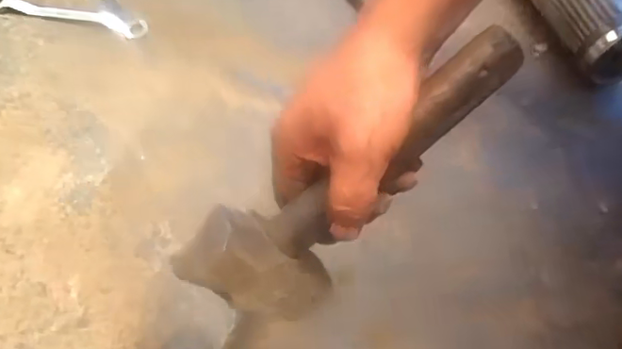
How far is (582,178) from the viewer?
2.094 ft

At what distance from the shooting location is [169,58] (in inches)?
27.49

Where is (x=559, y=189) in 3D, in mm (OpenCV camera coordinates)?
(276, 16, 637)

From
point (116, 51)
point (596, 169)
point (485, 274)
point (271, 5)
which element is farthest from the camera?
point (271, 5)

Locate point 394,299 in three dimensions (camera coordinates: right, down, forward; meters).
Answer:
(0.082, 0.123, 0.562)

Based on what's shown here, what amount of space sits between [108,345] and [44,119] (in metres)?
0.286

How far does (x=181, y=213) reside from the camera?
1.888 ft

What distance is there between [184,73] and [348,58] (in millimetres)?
399

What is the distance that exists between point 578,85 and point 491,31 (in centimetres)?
40.7

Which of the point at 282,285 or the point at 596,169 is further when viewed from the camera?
the point at 596,169

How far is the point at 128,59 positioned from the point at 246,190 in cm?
24.4

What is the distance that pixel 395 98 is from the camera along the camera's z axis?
307 mm

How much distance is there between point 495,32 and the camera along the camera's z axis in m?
0.330

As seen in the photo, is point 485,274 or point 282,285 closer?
point 282,285

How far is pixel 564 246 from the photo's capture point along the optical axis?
0.596 m

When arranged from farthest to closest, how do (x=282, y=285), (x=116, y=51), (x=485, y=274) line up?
(x=116, y=51) → (x=485, y=274) → (x=282, y=285)

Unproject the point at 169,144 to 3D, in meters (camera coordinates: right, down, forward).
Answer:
(-0.155, -0.033, 0.620)

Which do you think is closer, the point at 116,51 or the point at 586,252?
the point at 586,252

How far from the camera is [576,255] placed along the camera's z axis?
0.589 m

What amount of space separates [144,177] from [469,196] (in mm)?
355

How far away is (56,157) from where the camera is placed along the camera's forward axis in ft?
2.033

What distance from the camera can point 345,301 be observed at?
0.558 meters

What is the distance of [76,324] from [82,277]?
0.045 metres
